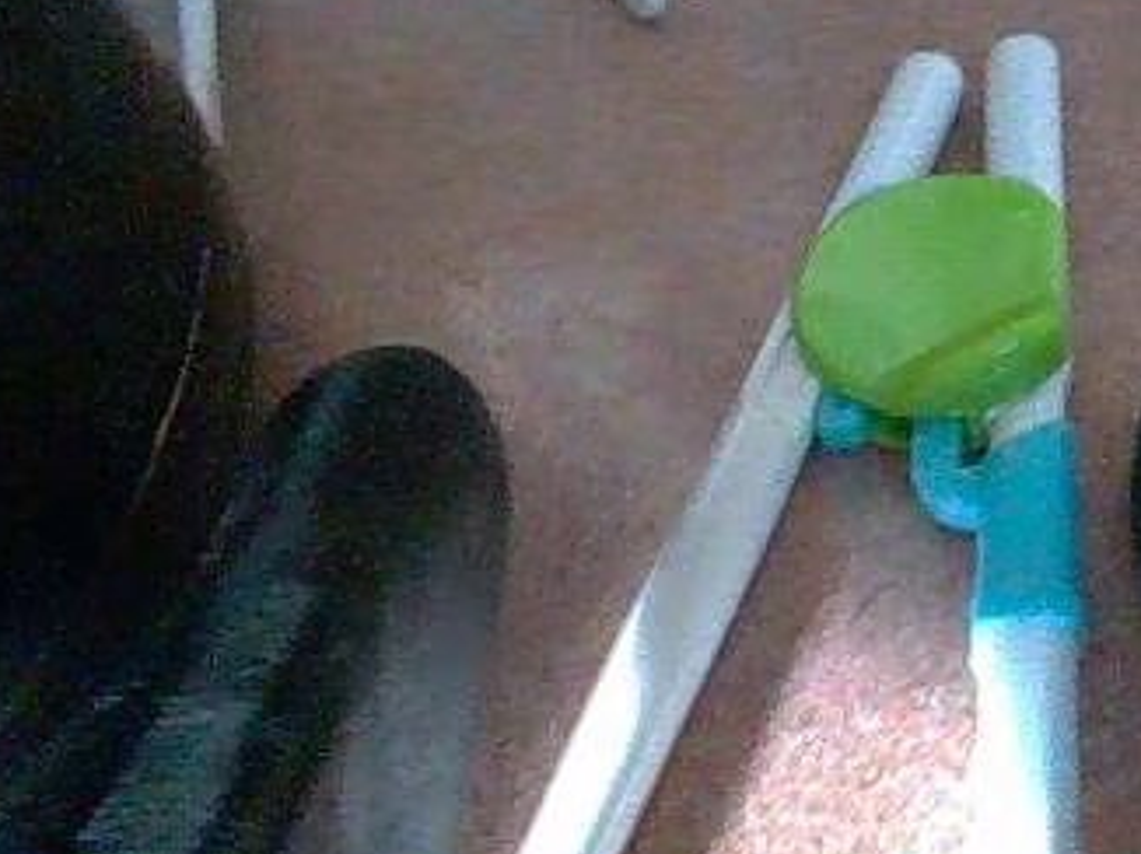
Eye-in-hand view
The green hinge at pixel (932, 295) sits 10.7 centimetres from the camera.
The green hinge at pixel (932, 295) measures 2.1 centimetres across.
